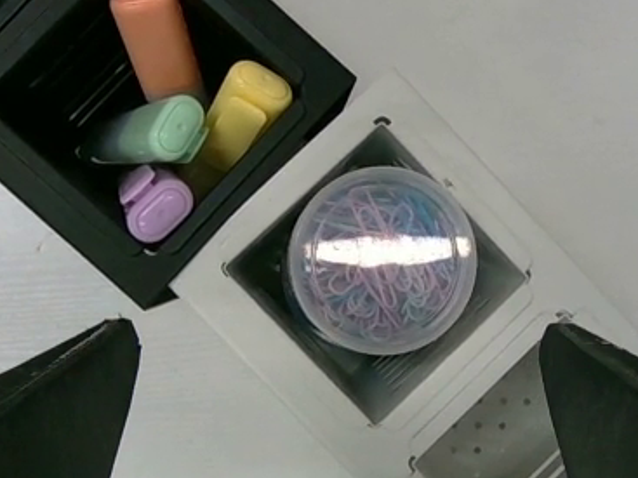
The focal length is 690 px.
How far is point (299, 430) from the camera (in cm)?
35.6
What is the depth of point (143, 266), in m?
0.225
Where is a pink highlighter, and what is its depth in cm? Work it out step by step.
Position in the image: (157, 200)
Edges: (128, 225), (177, 176)
Size in pixels = √((177 - 128)² + (225 - 176)²) = 69 px
Real size ≈ 2.2 cm
Distance from the camera = focal length × real size / size in pixels = 690 × 2.2 / 69 = 22.0 cm
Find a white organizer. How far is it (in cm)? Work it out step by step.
Position in the image: (442, 430)
Edges: (353, 475), (572, 264)
Size in pixels = √((572 - 353)² + (475 - 264)²) = 304 px
Real size ≈ 10.4 cm
Distance from the camera = focal length × real size / size in pixels = 690 × 10.4 / 304 = 23.6 cm
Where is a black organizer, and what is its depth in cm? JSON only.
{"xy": [14, 91], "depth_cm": 23.4}
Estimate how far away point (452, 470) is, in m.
0.340
